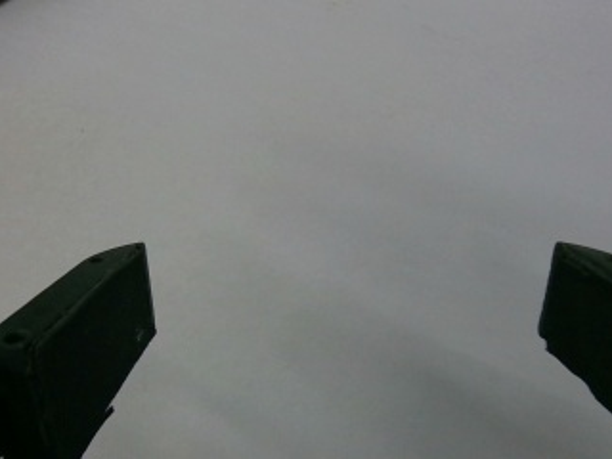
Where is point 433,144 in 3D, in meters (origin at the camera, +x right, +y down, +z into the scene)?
(0.055, -0.037, 0.180)

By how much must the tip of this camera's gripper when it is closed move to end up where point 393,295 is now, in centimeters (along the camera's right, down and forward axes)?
(2.0, 1.6, 2.9)

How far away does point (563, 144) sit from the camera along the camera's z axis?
0.582 feet

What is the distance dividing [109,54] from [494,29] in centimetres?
21.0

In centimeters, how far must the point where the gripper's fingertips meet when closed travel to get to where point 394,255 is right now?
4.4

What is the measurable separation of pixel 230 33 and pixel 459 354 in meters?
0.202

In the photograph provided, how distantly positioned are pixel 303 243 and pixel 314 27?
0.466ft

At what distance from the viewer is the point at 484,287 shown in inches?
5.58

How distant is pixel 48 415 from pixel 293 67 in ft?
0.624

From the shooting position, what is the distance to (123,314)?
3.10 inches

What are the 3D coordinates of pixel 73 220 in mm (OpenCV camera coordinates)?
(-91, -3, 163)

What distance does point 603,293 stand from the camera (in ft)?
0.245

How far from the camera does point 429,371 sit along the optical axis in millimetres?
127

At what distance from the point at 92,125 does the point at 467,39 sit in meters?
0.196

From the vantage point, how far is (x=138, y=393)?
126 millimetres

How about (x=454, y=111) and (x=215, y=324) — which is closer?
(x=215, y=324)

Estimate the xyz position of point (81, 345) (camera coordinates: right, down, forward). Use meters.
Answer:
(-0.036, 0.019, 0.067)

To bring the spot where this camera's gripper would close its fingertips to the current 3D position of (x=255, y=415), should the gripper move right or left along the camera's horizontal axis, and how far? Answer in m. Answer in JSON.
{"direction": "left", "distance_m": 0.025}

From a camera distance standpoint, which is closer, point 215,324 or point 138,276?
point 138,276

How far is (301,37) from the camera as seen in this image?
22.8 cm

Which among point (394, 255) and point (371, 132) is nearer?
point (394, 255)

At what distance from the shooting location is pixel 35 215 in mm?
165

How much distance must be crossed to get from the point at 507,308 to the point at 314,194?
0.081 m

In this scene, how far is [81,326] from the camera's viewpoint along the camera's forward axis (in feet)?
0.218

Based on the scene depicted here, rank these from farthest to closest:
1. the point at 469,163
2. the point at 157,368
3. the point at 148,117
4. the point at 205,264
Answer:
the point at 148,117
the point at 469,163
the point at 205,264
the point at 157,368

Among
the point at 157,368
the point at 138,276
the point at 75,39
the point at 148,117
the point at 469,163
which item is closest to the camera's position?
the point at 138,276

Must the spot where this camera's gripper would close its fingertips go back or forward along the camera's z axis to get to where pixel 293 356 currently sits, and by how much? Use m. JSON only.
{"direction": "forward", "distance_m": 0.019}
